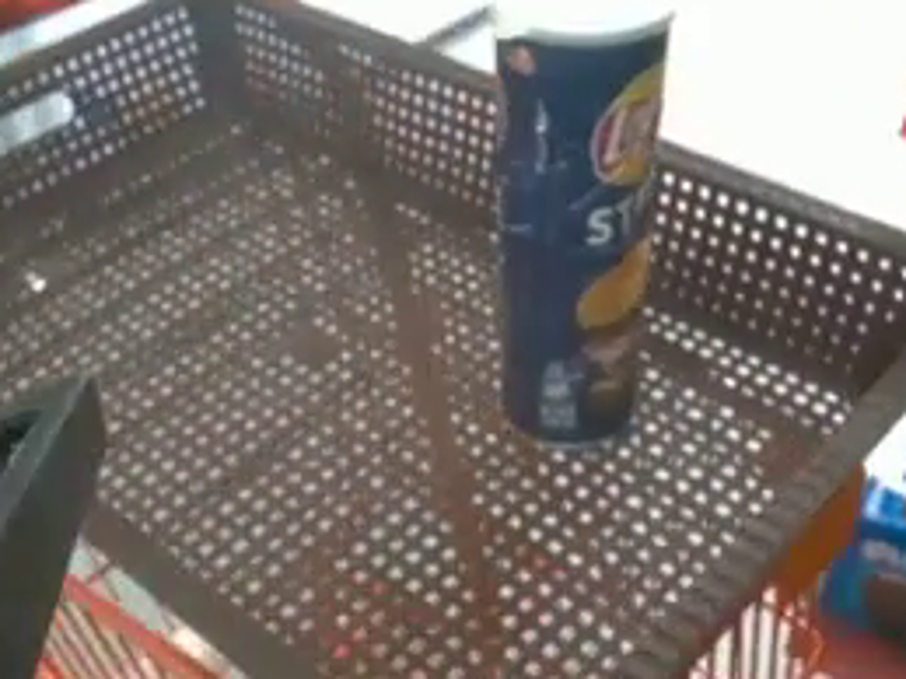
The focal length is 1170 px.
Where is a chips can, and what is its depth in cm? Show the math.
Location: (582, 232)
Edge pixels: (501, 229), (652, 229)
Span in the image = 652 - 501 = 151 px
Physical span ≈ 6.1 cm
Distance from the camera = focal length * physical span / span in the image = 1170 * 6.1 / 151 = 47.3 cm
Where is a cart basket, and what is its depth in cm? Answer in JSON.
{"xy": [176, 337], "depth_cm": 62.0}
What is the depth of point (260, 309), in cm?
63.3
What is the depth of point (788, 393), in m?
0.574
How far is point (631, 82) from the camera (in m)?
0.418
